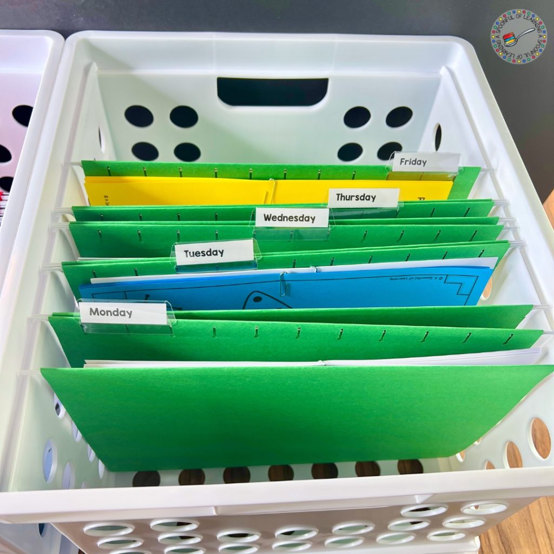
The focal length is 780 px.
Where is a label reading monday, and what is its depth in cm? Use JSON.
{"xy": [123, 313], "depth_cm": 47.8}
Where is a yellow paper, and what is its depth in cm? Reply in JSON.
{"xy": [239, 190], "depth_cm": 56.7}
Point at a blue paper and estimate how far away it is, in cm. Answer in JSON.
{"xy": [306, 288], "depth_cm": 52.5}
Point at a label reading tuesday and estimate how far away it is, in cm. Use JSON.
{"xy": [214, 252], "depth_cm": 50.1}
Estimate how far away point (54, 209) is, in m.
0.527
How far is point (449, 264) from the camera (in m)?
0.529
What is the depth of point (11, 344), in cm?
46.8
